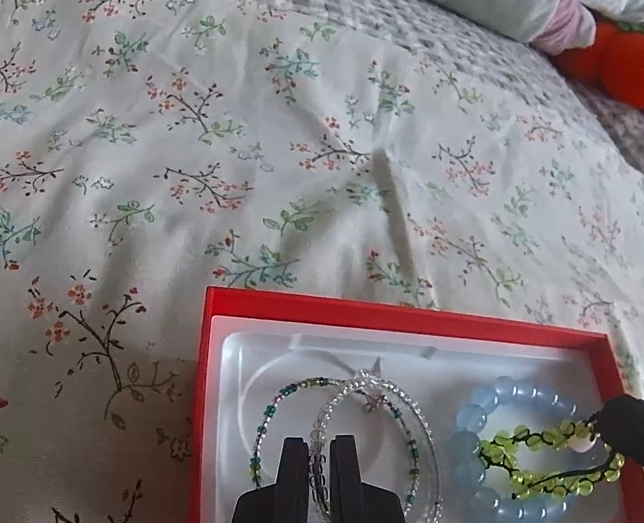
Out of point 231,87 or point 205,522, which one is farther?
point 231,87

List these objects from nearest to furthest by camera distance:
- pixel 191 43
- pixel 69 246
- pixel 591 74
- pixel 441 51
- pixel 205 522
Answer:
pixel 205 522 < pixel 69 246 < pixel 191 43 < pixel 441 51 < pixel 591 74

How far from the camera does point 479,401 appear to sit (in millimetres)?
164

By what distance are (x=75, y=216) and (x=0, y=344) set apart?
7.9 cm

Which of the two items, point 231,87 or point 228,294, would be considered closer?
point 228,294

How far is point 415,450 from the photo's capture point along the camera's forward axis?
151 millimetres

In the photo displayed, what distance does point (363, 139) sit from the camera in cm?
34.2

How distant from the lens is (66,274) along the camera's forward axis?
189mm

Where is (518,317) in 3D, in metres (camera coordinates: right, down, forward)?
(0.116, 0.031, 0.252)

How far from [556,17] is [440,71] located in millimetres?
364

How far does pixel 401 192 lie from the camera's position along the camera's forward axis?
30.3 centimetres

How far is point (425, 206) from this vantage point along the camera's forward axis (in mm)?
306

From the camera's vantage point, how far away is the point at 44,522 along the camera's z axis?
12.2cm

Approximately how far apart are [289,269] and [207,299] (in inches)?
3.30

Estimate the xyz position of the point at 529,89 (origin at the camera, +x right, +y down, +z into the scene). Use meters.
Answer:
(0.224, -0.194, 0.440)

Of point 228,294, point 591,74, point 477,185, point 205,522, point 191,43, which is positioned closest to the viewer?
point 205,522

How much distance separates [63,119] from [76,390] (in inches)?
8.01

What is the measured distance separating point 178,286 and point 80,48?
0.25 metres

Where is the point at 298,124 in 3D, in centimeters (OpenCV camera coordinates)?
(-1.7, -10.2, 32.8)

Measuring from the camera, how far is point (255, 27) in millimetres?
332

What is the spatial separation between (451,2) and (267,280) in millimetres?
567

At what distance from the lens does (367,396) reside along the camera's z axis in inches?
6.35

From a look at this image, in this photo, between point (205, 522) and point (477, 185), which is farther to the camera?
point (477, 185)
